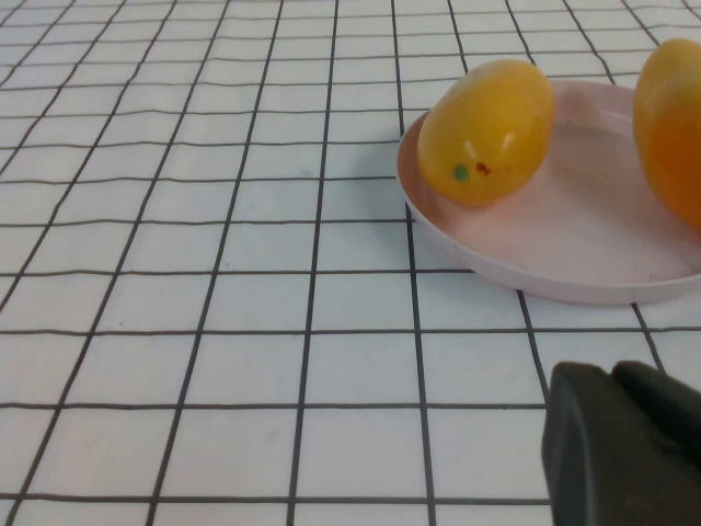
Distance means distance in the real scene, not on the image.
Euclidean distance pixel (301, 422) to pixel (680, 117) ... 22 centimetres.
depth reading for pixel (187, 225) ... 35 centimetres.
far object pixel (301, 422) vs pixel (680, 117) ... Pixel (680, 117).
